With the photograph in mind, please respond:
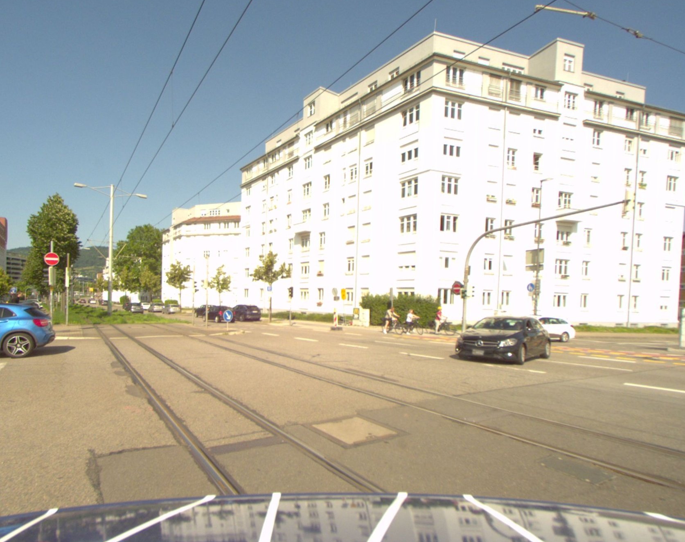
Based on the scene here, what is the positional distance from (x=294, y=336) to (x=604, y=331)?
28.1 metres

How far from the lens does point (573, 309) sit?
35.6 m

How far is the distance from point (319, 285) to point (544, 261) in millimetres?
19248

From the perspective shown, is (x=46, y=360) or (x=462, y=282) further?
(x=462, y=282)

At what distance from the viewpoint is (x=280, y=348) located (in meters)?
13.2

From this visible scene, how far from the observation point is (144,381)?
699 centimetres

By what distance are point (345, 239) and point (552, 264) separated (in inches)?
677

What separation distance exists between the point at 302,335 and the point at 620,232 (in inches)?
1273

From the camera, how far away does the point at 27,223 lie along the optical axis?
24.9 m

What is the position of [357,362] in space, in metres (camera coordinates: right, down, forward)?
(0.35, 2.76, 11.27)

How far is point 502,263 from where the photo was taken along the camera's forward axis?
106 ft

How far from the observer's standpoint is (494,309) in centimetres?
3186

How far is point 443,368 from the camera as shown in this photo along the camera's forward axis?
36.3 feet

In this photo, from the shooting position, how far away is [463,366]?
11.6m

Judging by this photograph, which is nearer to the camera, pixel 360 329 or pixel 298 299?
pixel 360 329

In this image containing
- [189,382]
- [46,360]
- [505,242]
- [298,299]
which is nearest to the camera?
[189,382]

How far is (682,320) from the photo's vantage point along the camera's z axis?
62.7 ft

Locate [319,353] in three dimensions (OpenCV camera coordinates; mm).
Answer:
(-877, 2862, 12779)

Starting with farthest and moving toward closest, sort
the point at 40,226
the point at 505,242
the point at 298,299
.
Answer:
the point at 298,299 > the point at 505,242 > the point at 40,226

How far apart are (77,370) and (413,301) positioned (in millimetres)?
23347

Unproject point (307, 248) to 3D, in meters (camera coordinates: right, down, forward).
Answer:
(-4.43, -2.46, 43.22)

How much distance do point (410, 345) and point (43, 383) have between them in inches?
572
